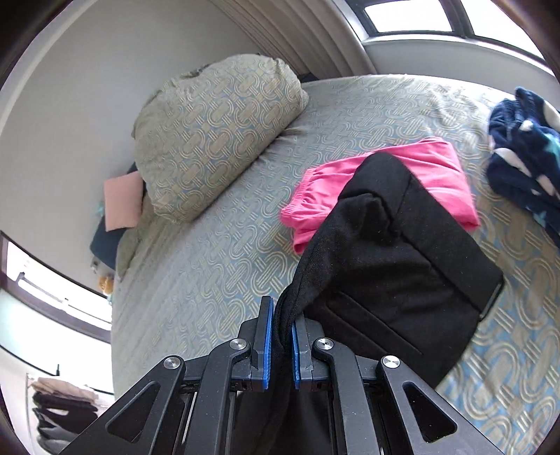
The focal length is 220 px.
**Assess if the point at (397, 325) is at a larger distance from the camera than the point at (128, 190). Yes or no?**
No.

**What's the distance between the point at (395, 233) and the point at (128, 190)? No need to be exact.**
154 cm.

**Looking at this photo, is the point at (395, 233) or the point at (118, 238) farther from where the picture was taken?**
The point at (118, 238).

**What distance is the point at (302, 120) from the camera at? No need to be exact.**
63 cm.

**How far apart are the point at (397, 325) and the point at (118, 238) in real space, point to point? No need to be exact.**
178 cm.

